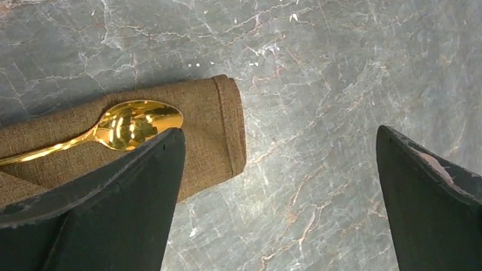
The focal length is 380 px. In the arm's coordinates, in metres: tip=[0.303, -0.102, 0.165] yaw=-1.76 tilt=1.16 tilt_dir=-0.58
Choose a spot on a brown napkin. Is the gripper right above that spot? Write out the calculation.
Brown napkin: pixel (207, 98)
Spot straight below the gripper: (133, 134)
Offset right in the image ~ 0.038 m
Offset up in the image ~ 0.025 m
Image right, in the arm's axes = (cos(yaw), sin(yaw)) = (cos(-1.76), sin(-1.76)) = (-0.188, -0.982)
Image up, in the arm's axes = (-sin(yaw), cos(yaw)) = (0.982, -0.188)
Move = offset right * image right + offset up * image up = 0.038 * (-0.188, -0.982) + 0.025 * (0.982, -0.188) = (0.017, -0.042) m
Goal = tip + move = (0.303, -0.102) + (0.017, -0.042) = (0.320, -0.144) m
Distance to move = sqrt(0.017**2 + (-0.042)**2) = 0.045 m
Lined up (within 0.02 m)? 0.045 >= 0.02, so no
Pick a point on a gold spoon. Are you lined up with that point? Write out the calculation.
Gold spoon: pixel (137, 119)
Spot straight below the gripper: (133, 134)
Offset right in the image ~ -0.008 m
Offset up in the image ~ 0.009 m
Image right, in the arm's axes = (cos(yaw), sin(yaw)) = (cos(-1.76), sin(-1.76)) = (-0.188, -0.982)
Image up, in the arm's axes = (-sin(yaw), cos(yaw)) = (0.982, -0.188)
Move = offset right * image right + offset up * image up = -0.008 * (-0.188, -0.982) + 0.009 * (0.982, -0.188) = (0.010, 0.006) m
Goal = tip + move = (0.303, -0.102) + (0.010, 0.006) = (0.313, -0.096) m
Distance to move = sqrt(0.010**2 + 0.006**2) = 0.012 m
Lined up (within 0.02 m)? 0.012 < 0.02, so yes
